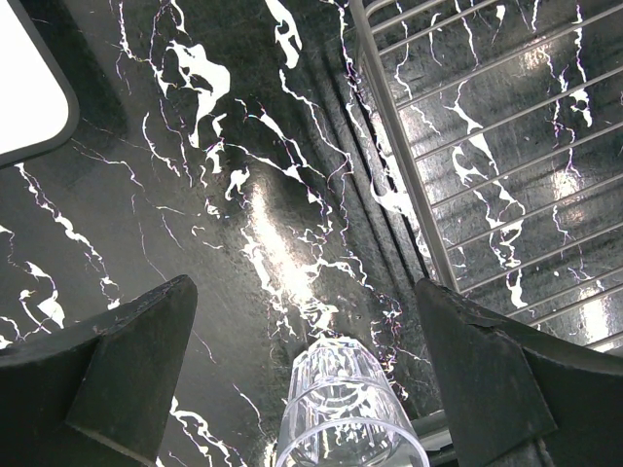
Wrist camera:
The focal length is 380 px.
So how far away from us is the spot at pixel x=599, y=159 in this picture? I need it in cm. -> About 24.3 cm.
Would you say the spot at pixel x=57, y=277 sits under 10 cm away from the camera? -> No.
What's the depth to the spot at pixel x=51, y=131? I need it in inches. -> About 7.3 in.
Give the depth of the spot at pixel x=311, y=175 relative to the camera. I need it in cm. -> About 23.8 cm.
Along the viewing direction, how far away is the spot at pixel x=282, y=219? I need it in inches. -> About 9.7 in.
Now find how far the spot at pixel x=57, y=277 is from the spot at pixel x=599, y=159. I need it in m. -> About 0.364 m.
